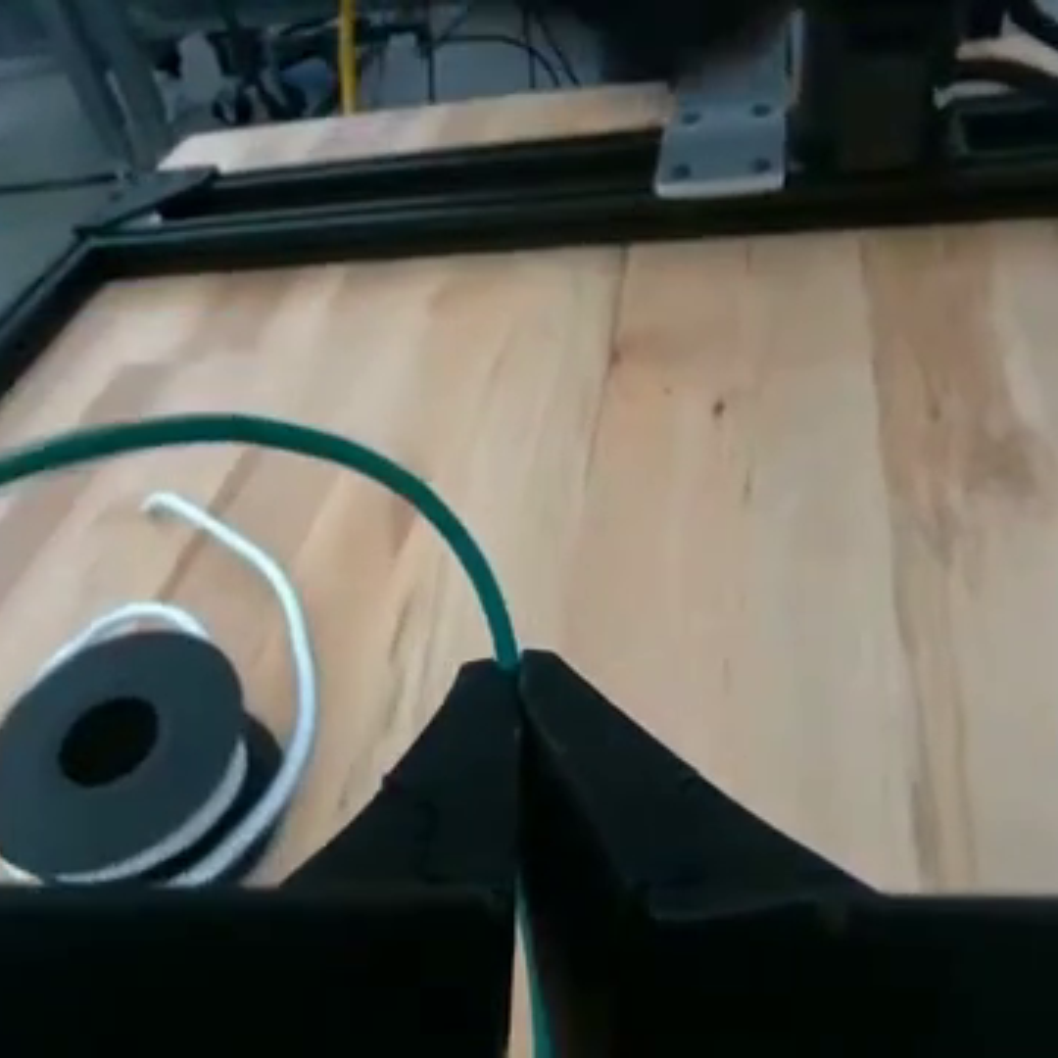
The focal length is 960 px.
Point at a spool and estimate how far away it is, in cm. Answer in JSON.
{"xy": [130, 759], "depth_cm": 23.5}
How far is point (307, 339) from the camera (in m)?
0.407
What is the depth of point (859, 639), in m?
0.242
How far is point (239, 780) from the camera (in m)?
0.226
